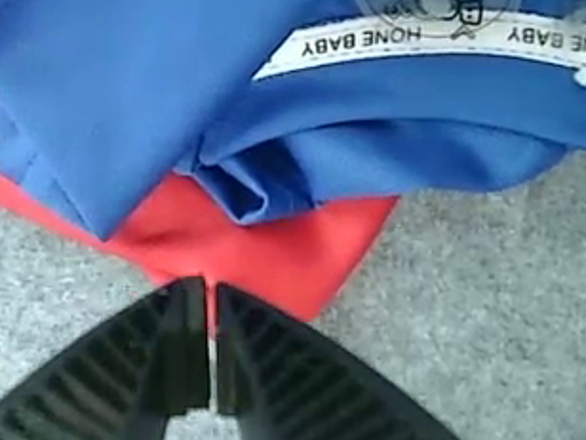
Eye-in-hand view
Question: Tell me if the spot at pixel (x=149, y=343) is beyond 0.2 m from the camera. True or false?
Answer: false

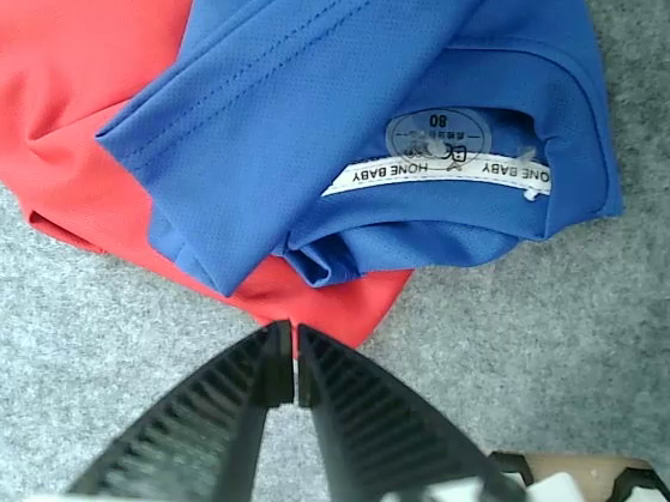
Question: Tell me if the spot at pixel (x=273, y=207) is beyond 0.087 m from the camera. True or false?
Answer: true

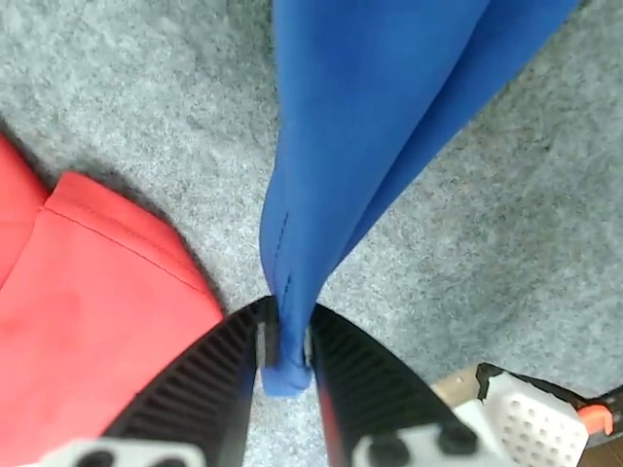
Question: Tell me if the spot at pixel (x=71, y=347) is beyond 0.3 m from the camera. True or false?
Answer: false

